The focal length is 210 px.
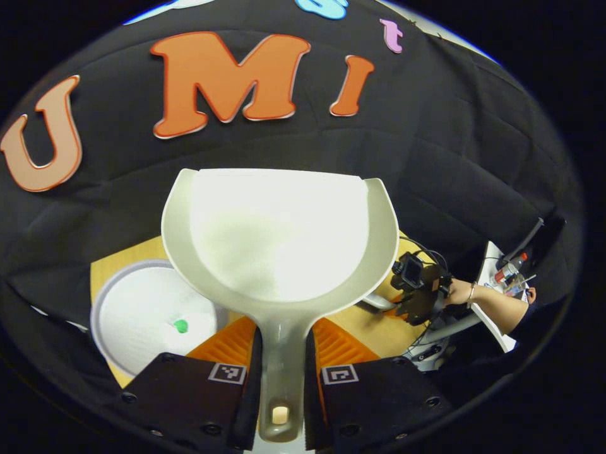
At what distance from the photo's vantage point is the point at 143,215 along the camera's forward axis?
0.379 metres

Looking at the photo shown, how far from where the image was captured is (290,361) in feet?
0.296

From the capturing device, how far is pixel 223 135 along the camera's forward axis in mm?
378

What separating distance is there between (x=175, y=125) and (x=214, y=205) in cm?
29.5

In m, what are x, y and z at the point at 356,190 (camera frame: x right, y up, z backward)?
(0.051, 0.039, -0.182)

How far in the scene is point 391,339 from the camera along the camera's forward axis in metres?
0.342

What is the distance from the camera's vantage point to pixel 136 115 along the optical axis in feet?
0.701

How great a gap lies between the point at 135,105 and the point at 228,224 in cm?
33.8

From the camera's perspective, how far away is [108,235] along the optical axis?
332 mm

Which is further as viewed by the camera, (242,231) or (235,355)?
(242,231)

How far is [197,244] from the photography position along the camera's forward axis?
15.0cm

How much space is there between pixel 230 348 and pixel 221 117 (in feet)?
1.452

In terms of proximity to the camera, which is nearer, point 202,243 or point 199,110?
point 202,243

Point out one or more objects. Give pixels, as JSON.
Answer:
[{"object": "bin", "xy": [148, 318]}]

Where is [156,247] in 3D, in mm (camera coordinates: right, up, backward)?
(-397, -63, -442)

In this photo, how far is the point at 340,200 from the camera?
179mm

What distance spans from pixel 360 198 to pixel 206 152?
1.209 feet
